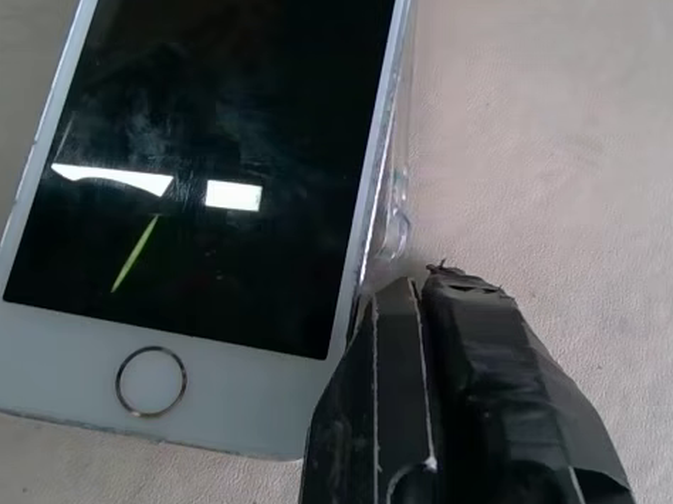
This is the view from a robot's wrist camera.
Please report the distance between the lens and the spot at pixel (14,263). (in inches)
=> Estimated at 4 in.
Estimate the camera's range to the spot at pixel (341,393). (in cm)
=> Estimated at 7 cm.
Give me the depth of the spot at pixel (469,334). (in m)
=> About 0.07 m.
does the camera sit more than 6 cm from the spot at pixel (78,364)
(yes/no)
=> yes
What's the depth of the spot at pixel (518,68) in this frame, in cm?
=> It's 12 cm away.
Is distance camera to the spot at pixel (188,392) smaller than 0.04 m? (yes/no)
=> no
